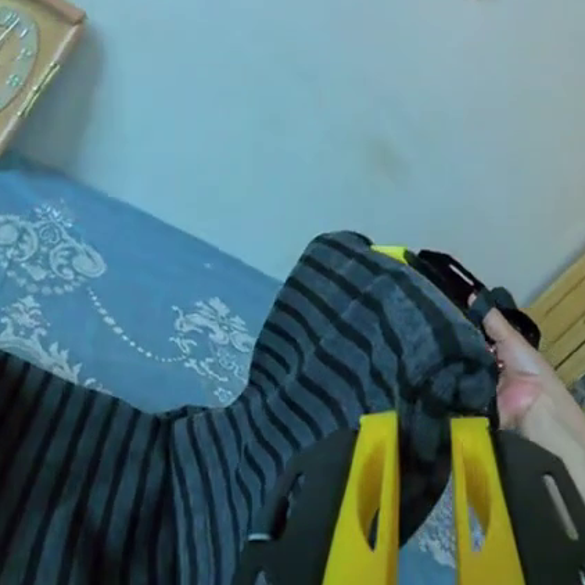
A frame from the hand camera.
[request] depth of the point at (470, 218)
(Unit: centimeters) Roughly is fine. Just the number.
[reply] 157
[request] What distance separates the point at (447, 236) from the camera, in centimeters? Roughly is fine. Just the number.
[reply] 159
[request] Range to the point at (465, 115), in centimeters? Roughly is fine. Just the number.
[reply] 133
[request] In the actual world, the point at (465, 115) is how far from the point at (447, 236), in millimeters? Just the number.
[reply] 506
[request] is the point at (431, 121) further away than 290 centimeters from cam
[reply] No
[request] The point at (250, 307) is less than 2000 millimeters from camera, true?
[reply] Yes
